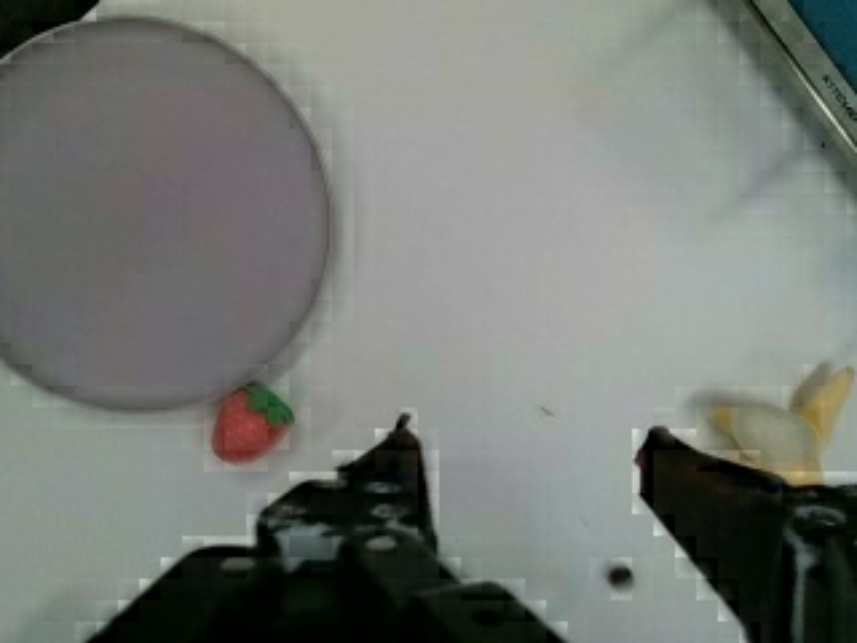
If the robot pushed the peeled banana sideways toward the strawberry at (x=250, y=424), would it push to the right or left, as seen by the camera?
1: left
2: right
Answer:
1
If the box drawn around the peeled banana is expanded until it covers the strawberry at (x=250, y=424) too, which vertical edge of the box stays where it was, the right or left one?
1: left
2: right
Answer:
2
